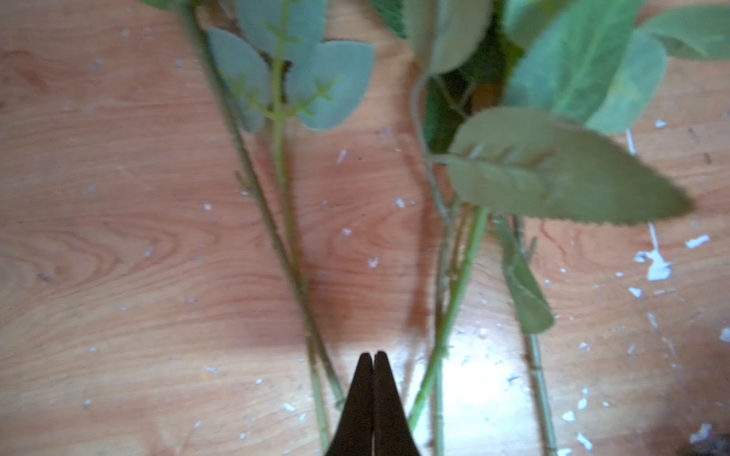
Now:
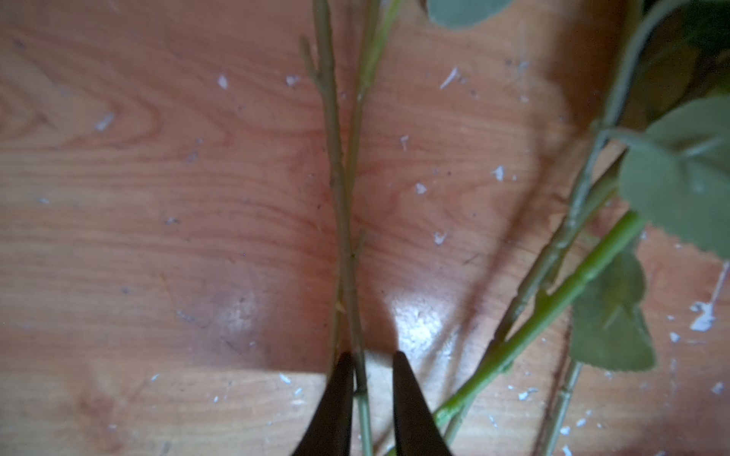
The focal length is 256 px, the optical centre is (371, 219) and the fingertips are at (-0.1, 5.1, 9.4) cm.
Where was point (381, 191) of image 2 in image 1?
[320, 241]
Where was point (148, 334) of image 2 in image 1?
[188, 389]
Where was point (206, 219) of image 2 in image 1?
[212, 294]
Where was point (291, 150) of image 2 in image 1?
[254, 233]
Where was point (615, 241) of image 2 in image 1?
[477, 227]
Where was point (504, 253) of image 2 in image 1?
[428, 260]
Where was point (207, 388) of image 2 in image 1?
[235, 427]
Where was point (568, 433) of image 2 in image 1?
[574, 418]
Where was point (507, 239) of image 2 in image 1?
[425, 248]
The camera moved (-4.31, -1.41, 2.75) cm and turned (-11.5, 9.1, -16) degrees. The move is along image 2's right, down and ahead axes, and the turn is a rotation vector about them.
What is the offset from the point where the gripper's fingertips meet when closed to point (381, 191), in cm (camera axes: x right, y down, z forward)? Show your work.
Same point in image 1: (320, 241)
Lens distortion: small
With the camera's turn undone = (320, 241) rotated by (11.5, -9.1, 16) degrees = (279, 168)
Parallax in x = 279 - 381 = -102 px
Pixels from centre = 279 - 371 = -92 px
Depth = (focal length * move right - pixels from centre * move ahead) / parallax = (256 * (-4.31) - (-92) * 2.75) / (-102) = (-1103.36 - (-253)) / (-102) = -850.36 / (-102) = 8.3 cm
Right of the camera = (x - centre x) * depth / focal length = (381 - 371) * 8.3 / 256 = 0.3 cm
Down from the camera = (y - centre y) * depth / focal length = (191 - 219) * 8.3 / 256 = -0.9 cm
From the fingertips = (right, down, depth) - fingertips = (0.3, -0.9, 8.3) - (-0.1, 5.1, 9.4) = (0.4, -6.0, -1.1) cm
Is that point where the fingertips would close? no
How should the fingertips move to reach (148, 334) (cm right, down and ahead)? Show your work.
Same point in image 1: (188, 389)
Lens distortion: small, but non-square pixels can throw off triangulation
Depth ~ 8.6 cm
Right of the camera ~ -7.5 cm
Down from the camera ~ 3.6 cm
From the fingertips = (right, down, depth) - fingertips = (-7.5, 3.6, 8.6) - (-0.1, 5.1, 9.4) = (-7.4, -1.5, -0.8) cm
Is that point where the fingertips would close? no
